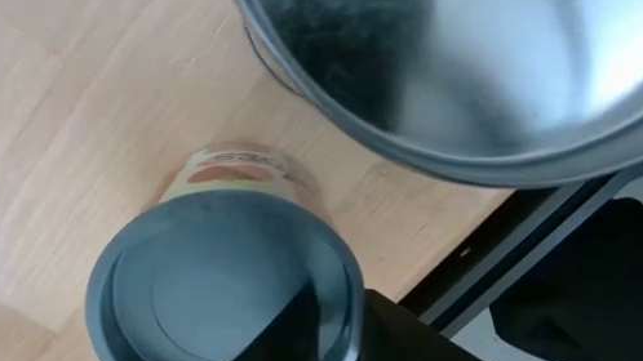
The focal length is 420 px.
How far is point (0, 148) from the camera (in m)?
0.129
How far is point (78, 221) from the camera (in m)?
0.140
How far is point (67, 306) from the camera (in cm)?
15.2
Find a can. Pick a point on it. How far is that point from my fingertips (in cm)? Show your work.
Where the fingertips would meet: at (335, 306), depth ≈ 11.0 cm
Can: at (205, 266), depth ≈ 9.6 cm
Forward = object depth − fingertip depth = 9.6 − 11.0 = -1.4 cm
Right of the fingertips ≈ -3.1 cm
Down from the fingertips ≈ -1.2 cm
Straight-line distance = √(forward² + right² + down²) = √((-1.4)² + (-3.1)² + (-1.2)²) = 3.6 cm
